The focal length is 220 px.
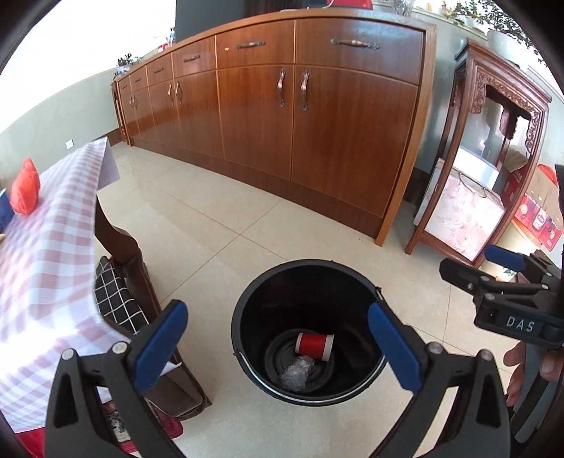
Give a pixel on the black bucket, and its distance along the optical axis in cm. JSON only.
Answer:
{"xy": [247, 319], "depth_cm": 33.0}

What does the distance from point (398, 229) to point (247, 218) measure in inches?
24.71

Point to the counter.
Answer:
(46, 247)

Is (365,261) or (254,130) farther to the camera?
(254,130)

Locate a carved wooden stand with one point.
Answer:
[465,104]

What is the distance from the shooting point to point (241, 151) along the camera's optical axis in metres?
0.890

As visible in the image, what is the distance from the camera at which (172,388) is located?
24.5cm

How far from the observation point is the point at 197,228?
793mm

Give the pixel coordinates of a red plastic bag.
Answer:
(25,193)

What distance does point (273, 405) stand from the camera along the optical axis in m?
0.381

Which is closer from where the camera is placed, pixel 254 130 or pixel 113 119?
pixel 254 130

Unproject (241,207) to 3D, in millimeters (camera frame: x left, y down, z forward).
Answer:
(143, -137, 886)

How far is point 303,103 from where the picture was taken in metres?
0.588

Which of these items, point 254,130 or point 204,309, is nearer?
point 204,309

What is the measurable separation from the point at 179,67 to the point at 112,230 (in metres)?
0.907

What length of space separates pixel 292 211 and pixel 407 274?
0.508 m

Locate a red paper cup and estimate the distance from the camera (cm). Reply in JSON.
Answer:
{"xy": [314, 345], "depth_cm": 43.4}

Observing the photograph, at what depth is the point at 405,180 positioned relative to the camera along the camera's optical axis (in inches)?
21.22

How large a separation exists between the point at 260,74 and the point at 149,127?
3.734 ft

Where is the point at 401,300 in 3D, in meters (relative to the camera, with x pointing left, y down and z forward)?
(-0.390, 0.188, 0.569)

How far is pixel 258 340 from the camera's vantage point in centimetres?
42.6

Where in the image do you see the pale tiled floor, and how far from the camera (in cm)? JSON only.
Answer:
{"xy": [225, 226], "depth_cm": 80.2}

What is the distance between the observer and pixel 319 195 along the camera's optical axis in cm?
79.6
